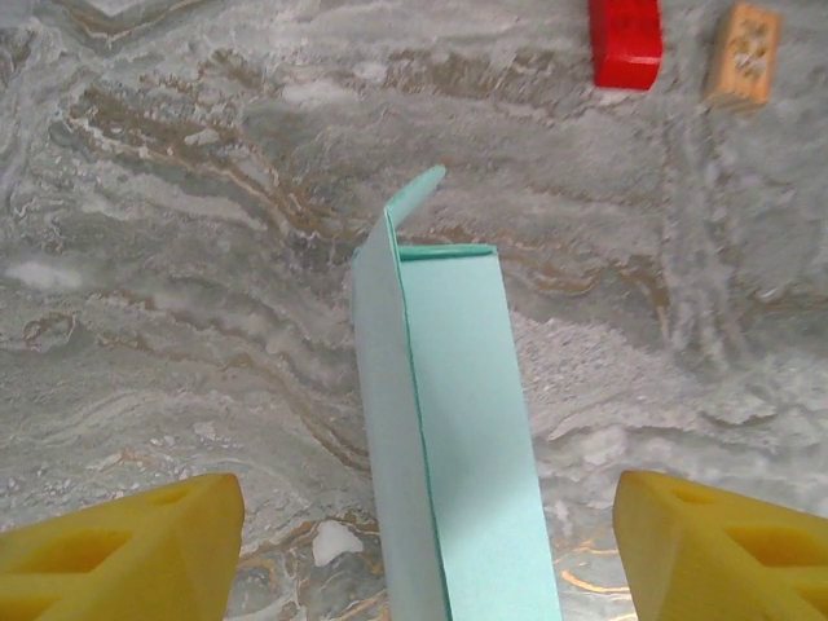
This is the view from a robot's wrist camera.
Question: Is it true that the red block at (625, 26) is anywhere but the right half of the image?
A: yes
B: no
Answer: B: no

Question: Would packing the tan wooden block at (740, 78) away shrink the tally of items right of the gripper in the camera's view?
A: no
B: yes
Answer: B: yes

